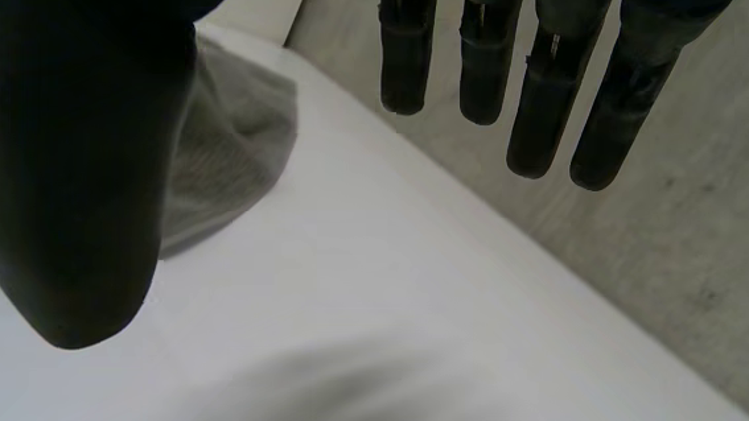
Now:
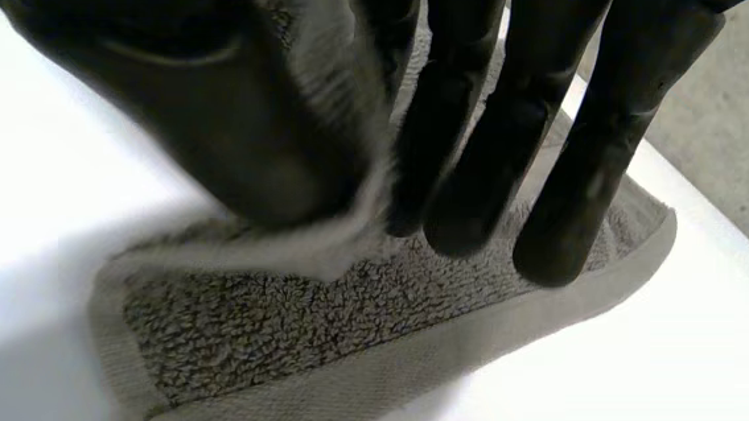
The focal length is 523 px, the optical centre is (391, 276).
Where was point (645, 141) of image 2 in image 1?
[705, 384]
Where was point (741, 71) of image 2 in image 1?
out of view
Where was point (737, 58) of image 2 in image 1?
out of view
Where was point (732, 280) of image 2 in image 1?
out of view
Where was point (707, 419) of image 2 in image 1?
out of view
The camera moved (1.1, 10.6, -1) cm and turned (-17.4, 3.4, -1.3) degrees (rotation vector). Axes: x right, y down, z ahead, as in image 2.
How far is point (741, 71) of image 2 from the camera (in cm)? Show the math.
In image 1: out of view, so can't triangulate
Estimated depth ≈ 54.5 cm
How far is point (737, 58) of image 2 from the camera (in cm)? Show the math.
In image 1: out of view, so can't triangulate
Estimated depth ≈ 54.3 cm
